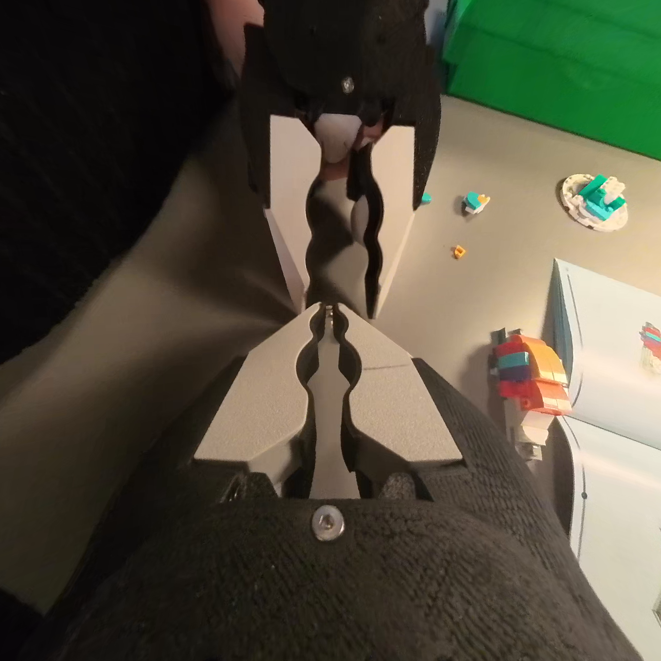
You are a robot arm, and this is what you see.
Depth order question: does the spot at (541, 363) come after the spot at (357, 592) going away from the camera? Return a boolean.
True
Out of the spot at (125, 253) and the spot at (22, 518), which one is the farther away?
The spot at (125, 253)
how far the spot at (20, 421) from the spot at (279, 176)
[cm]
About 17.4 cm
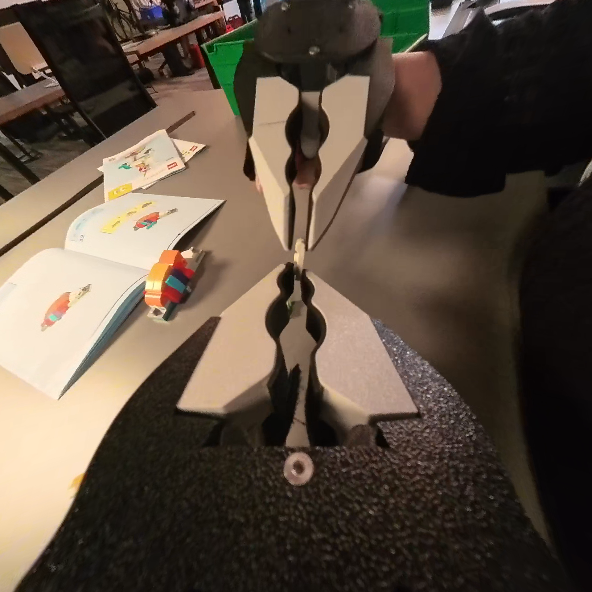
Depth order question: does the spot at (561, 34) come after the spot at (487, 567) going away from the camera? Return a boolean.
True
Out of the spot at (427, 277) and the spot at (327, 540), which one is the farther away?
The spot at (427, 277)
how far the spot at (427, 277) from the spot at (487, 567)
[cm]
About 17.8 cm
